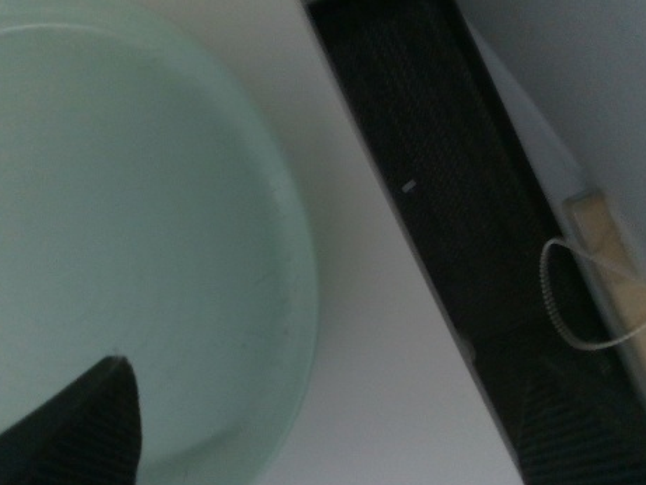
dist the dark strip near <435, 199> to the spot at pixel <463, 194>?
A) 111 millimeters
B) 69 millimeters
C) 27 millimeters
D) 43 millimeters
D)
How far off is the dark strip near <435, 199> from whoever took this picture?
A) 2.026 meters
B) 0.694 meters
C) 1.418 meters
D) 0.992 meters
D)
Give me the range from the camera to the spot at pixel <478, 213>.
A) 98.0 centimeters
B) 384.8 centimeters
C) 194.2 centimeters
A)
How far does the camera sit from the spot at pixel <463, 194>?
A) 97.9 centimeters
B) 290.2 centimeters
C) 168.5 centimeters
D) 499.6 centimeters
A)
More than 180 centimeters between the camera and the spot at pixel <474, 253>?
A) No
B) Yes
A)
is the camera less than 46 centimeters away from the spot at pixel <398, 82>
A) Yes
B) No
B)
